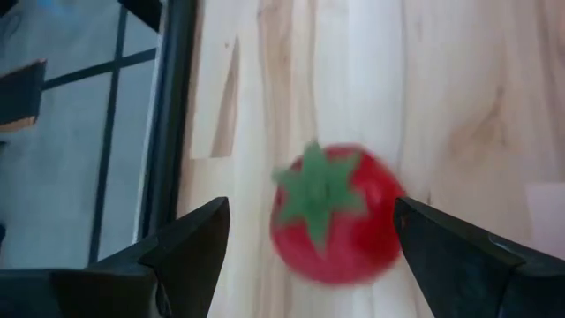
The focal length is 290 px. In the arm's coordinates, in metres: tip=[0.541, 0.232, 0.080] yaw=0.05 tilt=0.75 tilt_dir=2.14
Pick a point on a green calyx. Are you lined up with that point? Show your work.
Green calyx: pixel (319, 194)
Where the gripper would land if it went straight down: (322, 215)
Error right in the picture ~ -0.002 m
Error up in the picture ~ 0.009 m
Picture right, in the arm's axes = (cos(yaw), sin(yaw)) = (cos(0.05), sin(0.05)) = (0.999, 0.050)
Picture up, in the arm's axes = (-sin(yaw), cos(yaw)) = (-0.050, 0.999)
Move = error right * picture right + error up * picture up = -0.002 * (0.999, 0.050) + 0.009 * (-0.050, 0.999) = (-0.002, 0.009) m
New position = tip + move = (0.541, 0.232) + (-0.002, 0.009) = (0.539, 0.241) m
Distance to move = sqrt((-0.002)**2 + 0.009**2) = 0.009 m
Lined up (within 0.02 m)? 0.009 < 0.02, so yes
